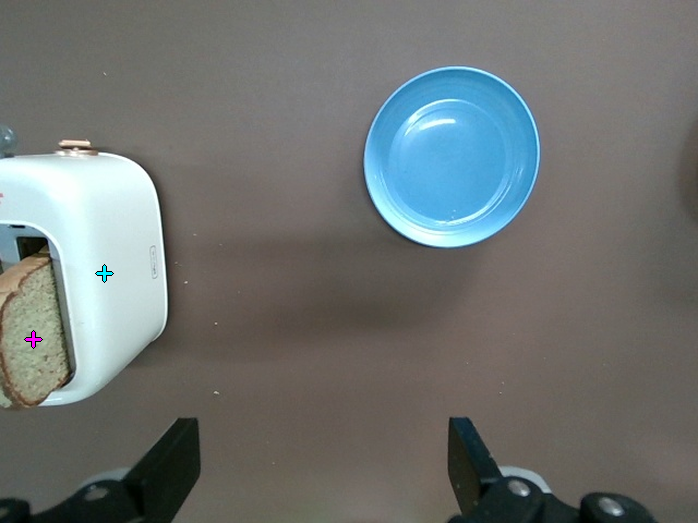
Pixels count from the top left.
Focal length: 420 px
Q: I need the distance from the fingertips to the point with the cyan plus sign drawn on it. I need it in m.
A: 0.305m
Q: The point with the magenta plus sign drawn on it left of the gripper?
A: yes
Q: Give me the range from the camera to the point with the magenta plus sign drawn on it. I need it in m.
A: 0.328m
